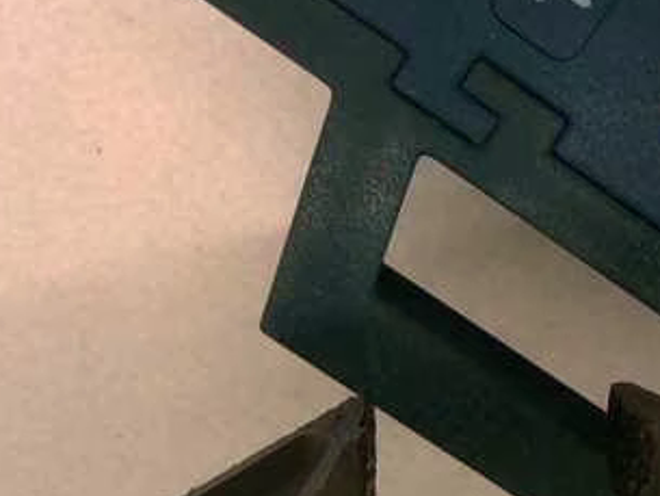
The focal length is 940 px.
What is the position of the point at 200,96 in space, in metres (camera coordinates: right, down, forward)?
(-0.027, -0.032, 0.205)

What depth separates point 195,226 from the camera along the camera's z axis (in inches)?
8.22

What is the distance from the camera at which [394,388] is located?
14.5 centimetres

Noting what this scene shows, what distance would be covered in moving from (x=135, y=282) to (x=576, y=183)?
11.0cm

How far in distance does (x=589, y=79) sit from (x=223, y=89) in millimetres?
93

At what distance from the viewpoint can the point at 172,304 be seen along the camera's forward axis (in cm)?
21.1

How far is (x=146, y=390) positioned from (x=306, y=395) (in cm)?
3.6

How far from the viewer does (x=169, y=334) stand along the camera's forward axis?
21.2cm

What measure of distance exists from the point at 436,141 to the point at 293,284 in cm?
3.1

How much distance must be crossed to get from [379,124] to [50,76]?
0.315 feet

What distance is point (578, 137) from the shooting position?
0.446ft

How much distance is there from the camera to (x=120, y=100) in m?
0.21

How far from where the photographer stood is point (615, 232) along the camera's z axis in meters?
0.14

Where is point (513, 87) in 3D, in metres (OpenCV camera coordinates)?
(0.027, -0.023, 0.136)

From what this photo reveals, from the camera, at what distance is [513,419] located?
142mm

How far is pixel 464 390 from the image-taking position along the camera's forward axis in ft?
0.47

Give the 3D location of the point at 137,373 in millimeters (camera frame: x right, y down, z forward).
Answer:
(-42, 28, 213)

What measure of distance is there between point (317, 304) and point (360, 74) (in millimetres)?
35
